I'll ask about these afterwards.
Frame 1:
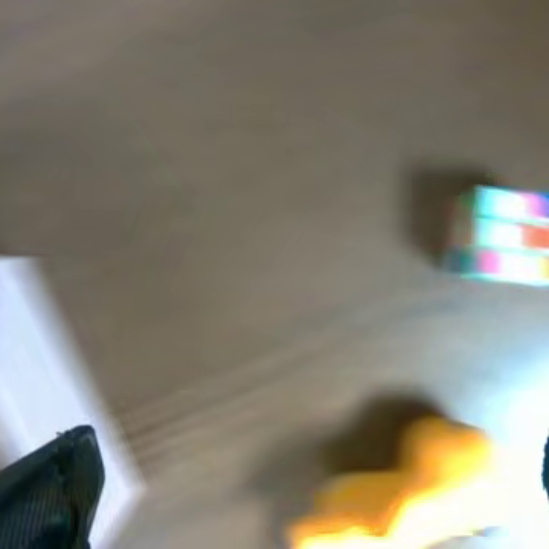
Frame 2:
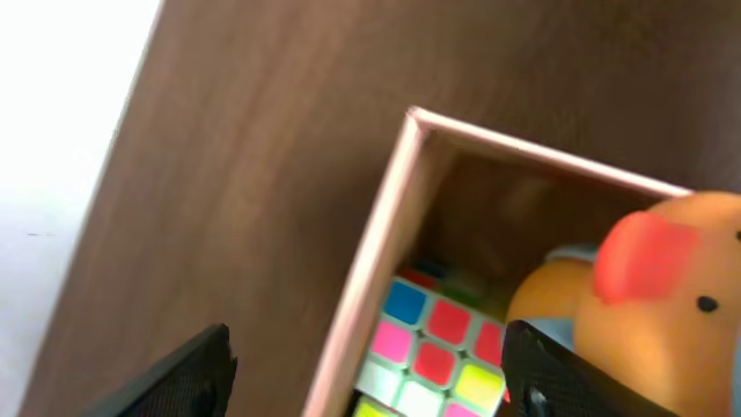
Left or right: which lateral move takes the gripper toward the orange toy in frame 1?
right

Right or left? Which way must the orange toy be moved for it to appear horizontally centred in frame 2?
left

